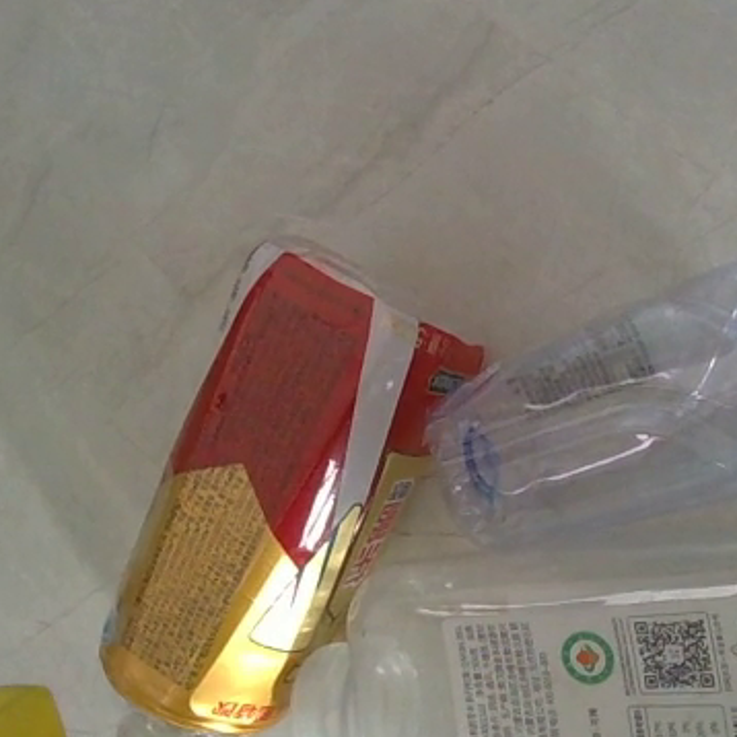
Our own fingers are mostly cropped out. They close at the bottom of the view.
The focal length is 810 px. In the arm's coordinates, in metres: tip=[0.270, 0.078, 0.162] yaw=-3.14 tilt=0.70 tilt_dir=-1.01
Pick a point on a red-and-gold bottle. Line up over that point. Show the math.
Red-and-gold bottle: at (278, 519)
Going straight down, the gripper lands at: (643, 620)
Error right in the image: about -0.096 m
Error up in the image: about 0.023 m
Image right, in the arm's axes = (cos(yaw), sin(yaw)) = (cos(-3.14), sin(-3.14)) = (-1.000, -0.002)
Image up, in the arm's axes = (-sin(yaw), cos(yaw)) = (0.002, -1.000)
Move = error right * image right + error up * image up = -0.096 * (-1.000, -0.002) + 0.023 * (0.002, -1.000) = (0.096, -0.023) m
Target = tip + move = (0.270, 0.078) + (0.096, -0.023) = (0.366, 0.055) m
Length of the move = sqrt(0.096^2 + (-0.023)^2) = 0.099 m
Lined up to begin with (within 0.02 m)? 0.099 >= 0.02, so no
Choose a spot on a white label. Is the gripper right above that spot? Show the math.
White label: at (626, 727)
Going straight down, the gripper lands at: (643, 620)
Error right in the image: about -0.006 m
Error up in the image: about -0.024 m
Image right, in the arm's axes = (cos(yaw), sin(yaw)) = (cos(-3.14), sin(-3.14)) = (-1.000, -0.002)
Image up, in the arm's axes = (-sin(yaw), cos(yaw)) = (0.002, -1.000)
Move = error right * image right + error up * image up = -0.006 * (-1.000, -0.002) + (-0.024) * (0.002, -1.000) = (0.006, 0.024) m
Target = tip + move = (0.270, 0.078) + (0.006, 0.024) = (0.276, 0.102) m
Length of the move = sqrt(0.006^2 + 0.024^2) = 0.025 m
Lined up (within 0.02 m)? 0.025 >= 0.02, so no
